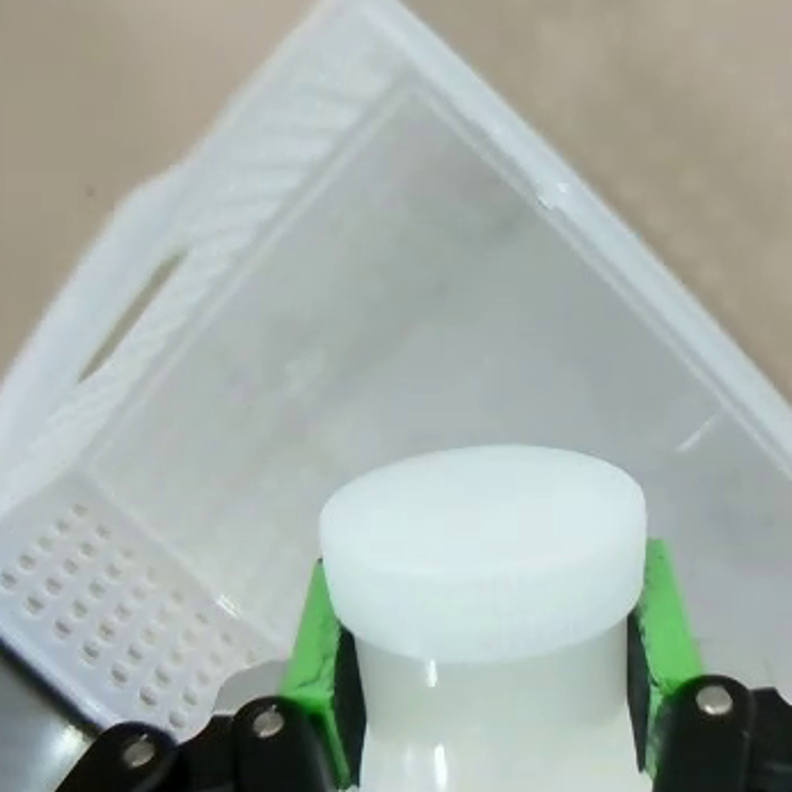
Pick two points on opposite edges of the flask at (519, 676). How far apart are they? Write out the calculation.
True span ≈ 4.2 cm
Edge pixels: (360, 679), (625, 675)
Apparent span = √((625 − 360)² + (679 − 675)²) = 265 px
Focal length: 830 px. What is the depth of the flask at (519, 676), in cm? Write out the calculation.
Depth = focal length × true span / apparent span = 830 × 4.2 / 265 = 13.2 cm
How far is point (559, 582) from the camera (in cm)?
11.6
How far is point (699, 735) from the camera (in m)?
0.097
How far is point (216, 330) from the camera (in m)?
0.264
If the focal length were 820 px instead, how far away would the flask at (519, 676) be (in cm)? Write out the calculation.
Depth = focal length × true span / apparent span = 820 × 4.2 / 265 = 13.0 cm
